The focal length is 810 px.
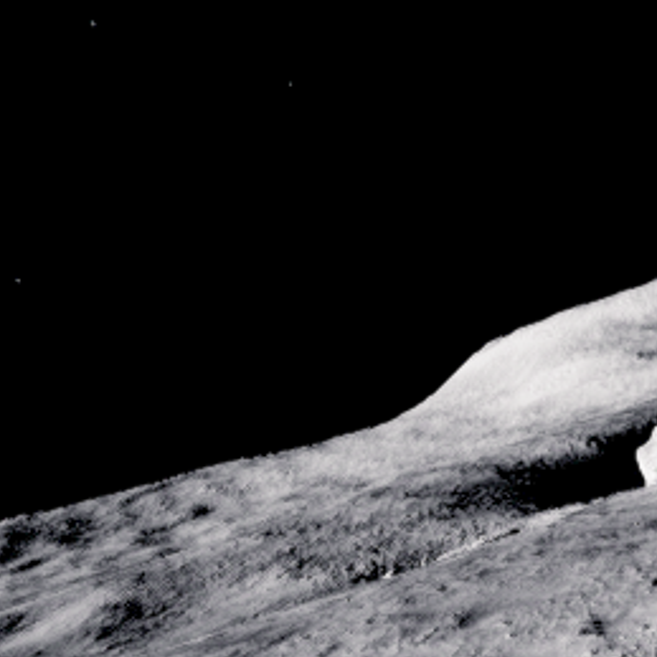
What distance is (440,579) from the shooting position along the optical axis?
12963 mm

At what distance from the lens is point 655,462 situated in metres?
30.6

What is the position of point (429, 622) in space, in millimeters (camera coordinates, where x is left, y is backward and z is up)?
(-1218, -9099, -3475)

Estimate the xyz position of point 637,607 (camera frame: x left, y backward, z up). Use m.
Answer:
(-2.75, -6.59, -2.51)

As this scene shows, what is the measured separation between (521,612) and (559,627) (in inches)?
46.1

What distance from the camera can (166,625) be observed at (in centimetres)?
8044

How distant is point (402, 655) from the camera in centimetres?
794

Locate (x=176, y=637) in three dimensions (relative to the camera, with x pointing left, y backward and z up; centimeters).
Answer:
(1191, -6932, -2629)

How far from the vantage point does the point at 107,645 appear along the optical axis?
76.8 m

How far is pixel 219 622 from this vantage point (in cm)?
7174

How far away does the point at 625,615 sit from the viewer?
256 inches

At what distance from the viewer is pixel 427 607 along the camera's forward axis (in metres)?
10.3

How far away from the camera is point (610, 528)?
39.9 feet
